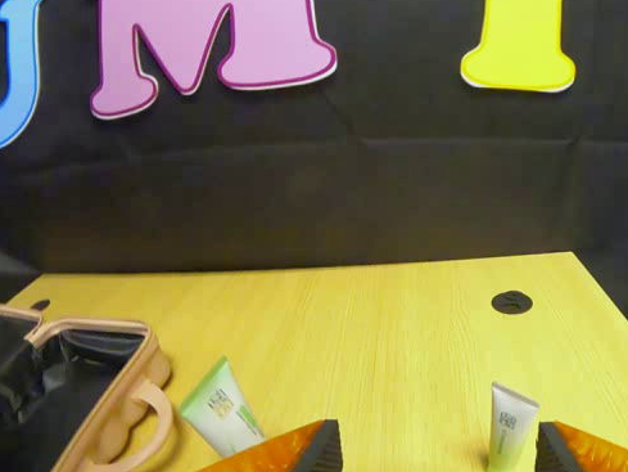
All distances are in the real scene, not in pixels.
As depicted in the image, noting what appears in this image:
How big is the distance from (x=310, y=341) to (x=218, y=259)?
25.2 cm

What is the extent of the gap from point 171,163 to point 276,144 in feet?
0.54

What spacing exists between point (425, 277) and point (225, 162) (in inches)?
13.77

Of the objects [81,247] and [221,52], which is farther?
[81,247]

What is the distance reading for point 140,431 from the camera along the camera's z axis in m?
0.38

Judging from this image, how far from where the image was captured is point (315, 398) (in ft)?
1.32

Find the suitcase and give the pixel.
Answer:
[37,399]

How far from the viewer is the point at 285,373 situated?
449mm

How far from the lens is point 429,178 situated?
1.797ft

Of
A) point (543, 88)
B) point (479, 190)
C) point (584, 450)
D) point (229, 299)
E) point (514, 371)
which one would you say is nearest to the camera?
point (584, 450)

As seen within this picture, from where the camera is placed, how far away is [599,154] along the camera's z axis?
0.49 metres

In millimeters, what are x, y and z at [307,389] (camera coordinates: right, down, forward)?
(-15, 184, 419)

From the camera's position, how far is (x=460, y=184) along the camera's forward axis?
0.55m

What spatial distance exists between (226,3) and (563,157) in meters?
0.53

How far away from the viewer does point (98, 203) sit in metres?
0.63

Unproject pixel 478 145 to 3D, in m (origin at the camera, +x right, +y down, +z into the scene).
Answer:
(0.216, -0.141, 0.512)

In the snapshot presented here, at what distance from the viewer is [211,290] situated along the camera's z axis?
2.156ft

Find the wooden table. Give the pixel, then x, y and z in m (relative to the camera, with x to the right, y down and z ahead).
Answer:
[403,341], at (0.103, 0.143, 0.469)

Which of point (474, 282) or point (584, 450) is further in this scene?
point (474, 282)

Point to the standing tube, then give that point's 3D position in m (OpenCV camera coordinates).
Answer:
(511, 431), at (0.125, 0.152, 0.225)
